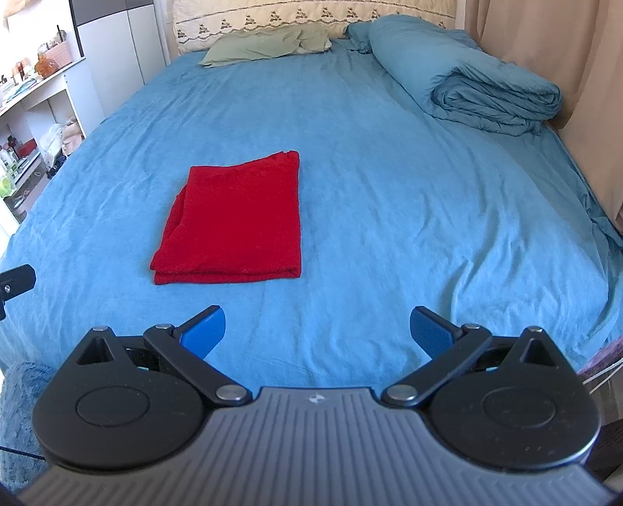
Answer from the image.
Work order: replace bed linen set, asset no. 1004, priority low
Operator: From the camera, how far is the spot at (x=297, y=258), in inches? Round it. Write numbers in words.
Robot: Fifteen inches
Operator: Which one is less deep in the scene, the spot at (x=517, y=322) or the spot at (x=524, y=47)?
Robot: The spot at (x=517, y=322)
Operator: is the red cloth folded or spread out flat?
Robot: Folded
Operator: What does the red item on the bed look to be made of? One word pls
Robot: Fabric
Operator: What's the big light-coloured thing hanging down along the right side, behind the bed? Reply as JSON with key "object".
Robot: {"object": "curtain"}
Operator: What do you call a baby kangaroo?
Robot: A joey
Operator: From the camera's point of view, is the spot at (x=152, y=282) or the spot at (x=374, y=205) farther away?
Robot: The spot at (x=374, y=205)
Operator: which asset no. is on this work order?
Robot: The asset number is 1004.
Operator: Let me know whether the rolled blue duvet at (x=486, y=81) is farther from the camera than 10 inches. Return a boolean.
Robot: True
